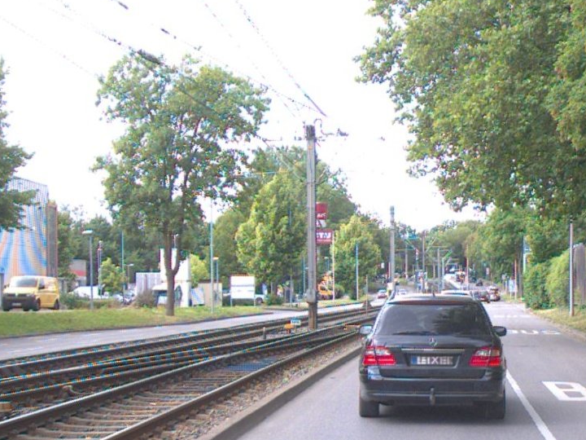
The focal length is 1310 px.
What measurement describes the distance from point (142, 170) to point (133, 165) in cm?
399

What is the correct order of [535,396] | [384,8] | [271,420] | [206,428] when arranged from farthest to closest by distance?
[384,8]
[535,396]
[271,420]
[206,428]

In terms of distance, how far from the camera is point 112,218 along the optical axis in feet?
242

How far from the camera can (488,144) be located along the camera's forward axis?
120 ft

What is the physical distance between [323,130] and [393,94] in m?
8.19

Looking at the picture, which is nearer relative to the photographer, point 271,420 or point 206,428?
point 206,428

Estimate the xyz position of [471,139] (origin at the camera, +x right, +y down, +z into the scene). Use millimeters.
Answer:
(4994, -2151, 36707)

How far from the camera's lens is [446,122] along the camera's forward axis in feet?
120

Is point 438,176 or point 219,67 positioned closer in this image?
point 438,176

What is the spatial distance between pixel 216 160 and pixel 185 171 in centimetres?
223

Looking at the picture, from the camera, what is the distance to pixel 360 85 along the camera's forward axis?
43475 mm

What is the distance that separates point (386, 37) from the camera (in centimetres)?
4330

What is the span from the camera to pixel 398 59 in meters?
43.3

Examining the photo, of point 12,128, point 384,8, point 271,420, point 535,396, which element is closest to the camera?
point 271,420

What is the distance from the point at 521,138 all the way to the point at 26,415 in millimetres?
25746

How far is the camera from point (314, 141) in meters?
52.0

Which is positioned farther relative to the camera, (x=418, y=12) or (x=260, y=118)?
(x=260, y=118)

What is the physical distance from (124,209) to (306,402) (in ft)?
189

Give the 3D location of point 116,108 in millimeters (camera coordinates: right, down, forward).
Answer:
(-9807, -5938, 75937)

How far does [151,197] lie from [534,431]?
6166 cm

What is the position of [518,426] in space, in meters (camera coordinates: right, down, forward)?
(2.59, 2.26, 14.89)

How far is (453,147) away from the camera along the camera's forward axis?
3955 centimetres

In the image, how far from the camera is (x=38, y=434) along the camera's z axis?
14529mm
